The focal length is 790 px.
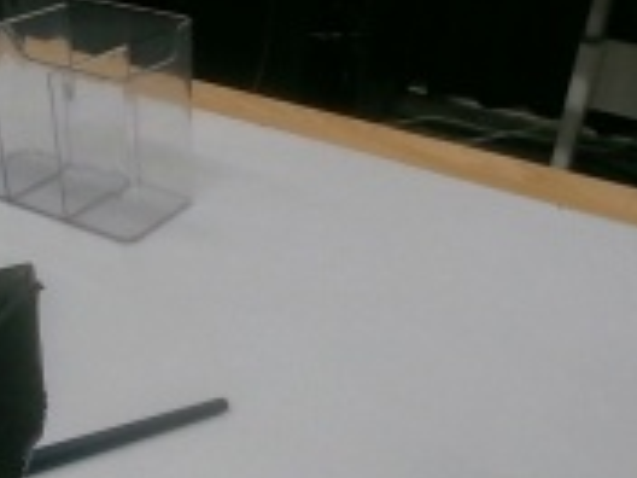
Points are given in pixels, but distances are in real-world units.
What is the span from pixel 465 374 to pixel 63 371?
160 millimetres

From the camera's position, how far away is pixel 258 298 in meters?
0.36

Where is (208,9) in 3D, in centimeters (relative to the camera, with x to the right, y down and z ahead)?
(-23.5, -48.3, 166.9)

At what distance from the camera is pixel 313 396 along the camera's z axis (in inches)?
11.86

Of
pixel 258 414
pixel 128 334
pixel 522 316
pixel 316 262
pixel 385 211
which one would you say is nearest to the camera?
pixel 258 414

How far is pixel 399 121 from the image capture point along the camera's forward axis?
220.8 centimetres

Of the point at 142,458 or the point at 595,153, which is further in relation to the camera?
the point at 595,153

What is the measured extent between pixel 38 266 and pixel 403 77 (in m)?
1.90

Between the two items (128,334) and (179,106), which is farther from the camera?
(179,106)

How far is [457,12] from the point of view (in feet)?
7.13

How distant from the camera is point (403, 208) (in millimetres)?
443

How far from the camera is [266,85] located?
1692mm

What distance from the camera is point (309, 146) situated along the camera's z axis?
0.51m

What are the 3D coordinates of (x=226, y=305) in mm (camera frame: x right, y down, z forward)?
(-42, 30, 350)

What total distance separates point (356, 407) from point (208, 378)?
2.33 inches

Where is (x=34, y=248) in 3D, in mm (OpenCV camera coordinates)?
(-141, 4, 382)

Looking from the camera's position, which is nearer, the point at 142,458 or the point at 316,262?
the point at 142,458

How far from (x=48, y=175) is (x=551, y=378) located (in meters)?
0.26

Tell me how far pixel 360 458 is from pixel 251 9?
146.1 cm

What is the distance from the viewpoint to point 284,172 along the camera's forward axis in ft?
1.56

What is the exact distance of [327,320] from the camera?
34.6 centimetres

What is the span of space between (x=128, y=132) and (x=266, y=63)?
134.0 centimetres

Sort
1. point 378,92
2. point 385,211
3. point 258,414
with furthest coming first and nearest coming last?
point 378,92, point 385,211, point 258,414
